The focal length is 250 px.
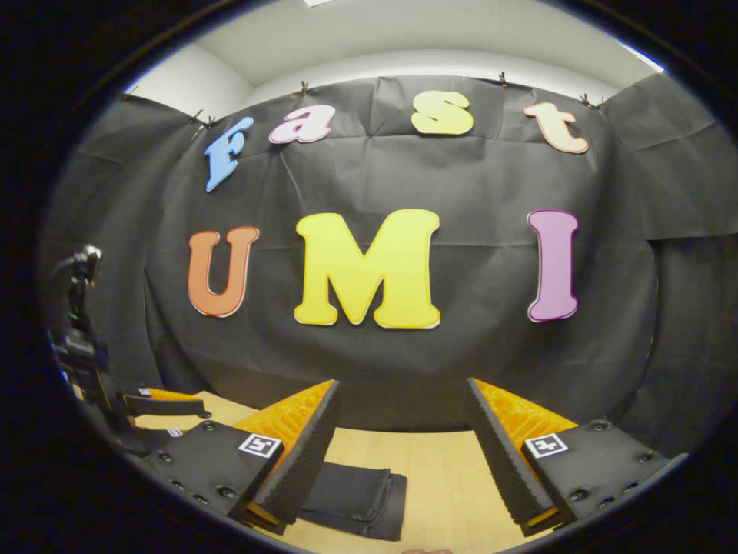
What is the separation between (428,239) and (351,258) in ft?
0.621

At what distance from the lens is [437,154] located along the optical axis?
1.885 ft

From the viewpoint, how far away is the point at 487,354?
535 mm

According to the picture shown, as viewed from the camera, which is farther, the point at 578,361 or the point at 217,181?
the point at 217,181

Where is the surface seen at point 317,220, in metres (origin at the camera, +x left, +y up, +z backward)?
(0.138, 0.166, -0.619)

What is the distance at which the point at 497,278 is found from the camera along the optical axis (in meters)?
0.515

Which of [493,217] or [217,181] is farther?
[217,181]

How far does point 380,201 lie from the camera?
1.936ft

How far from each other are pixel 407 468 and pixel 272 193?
3.114 ft

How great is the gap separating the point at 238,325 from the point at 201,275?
0.255 meters

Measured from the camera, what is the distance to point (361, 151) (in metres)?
0.614

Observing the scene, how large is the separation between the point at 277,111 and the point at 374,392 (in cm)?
113.3

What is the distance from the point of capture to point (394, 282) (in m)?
0.567

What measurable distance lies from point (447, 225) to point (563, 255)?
31.3cm

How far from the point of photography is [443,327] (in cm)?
54.7

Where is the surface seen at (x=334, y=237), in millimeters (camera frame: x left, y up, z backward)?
(87, 111, -605)

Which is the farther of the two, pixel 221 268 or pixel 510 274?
pixel 221 268

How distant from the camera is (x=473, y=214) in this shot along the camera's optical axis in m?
0.540

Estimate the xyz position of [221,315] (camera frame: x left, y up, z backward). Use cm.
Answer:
(49.9, -14.0, -71.3)

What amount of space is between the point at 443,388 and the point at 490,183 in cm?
63.2

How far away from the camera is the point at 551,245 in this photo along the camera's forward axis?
1.551 ft
